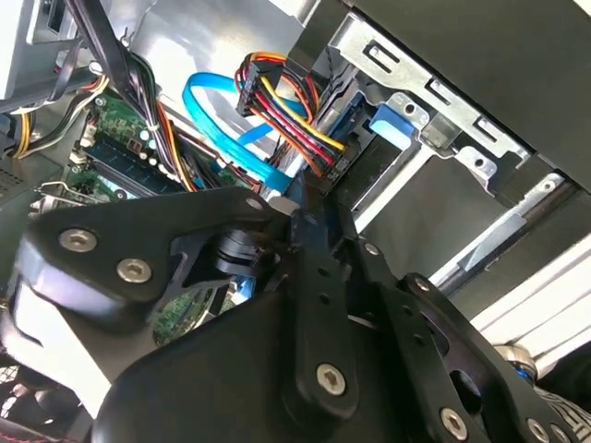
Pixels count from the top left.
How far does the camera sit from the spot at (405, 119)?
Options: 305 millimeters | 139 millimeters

139 millimeters

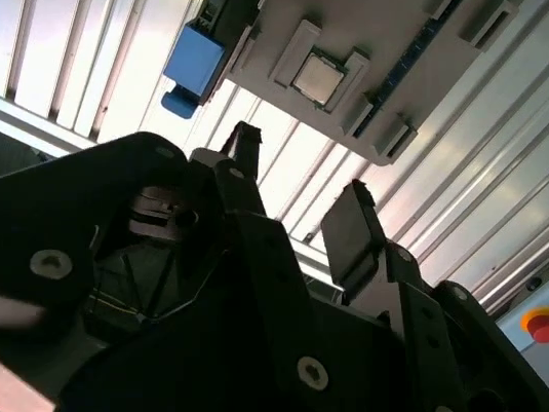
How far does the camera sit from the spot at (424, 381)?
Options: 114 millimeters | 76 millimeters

76 millimeters

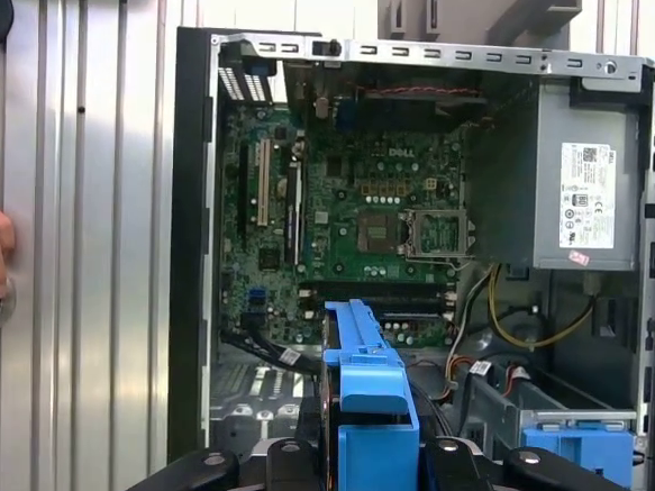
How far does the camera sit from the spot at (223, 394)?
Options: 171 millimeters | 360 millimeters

360 millimeters

